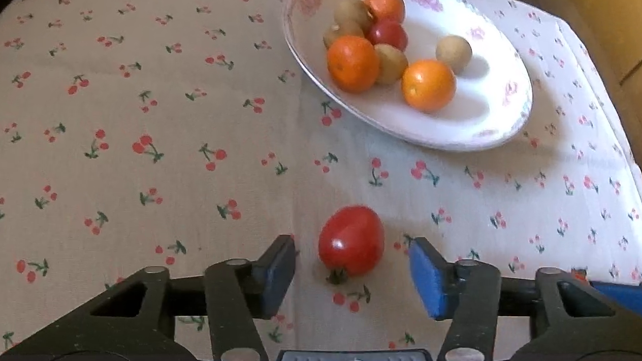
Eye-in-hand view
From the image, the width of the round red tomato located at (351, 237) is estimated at 3.2 centimeters.
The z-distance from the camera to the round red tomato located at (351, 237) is 16.6 centimeters.
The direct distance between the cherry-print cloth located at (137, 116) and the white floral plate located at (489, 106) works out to 23.4 centimeters.
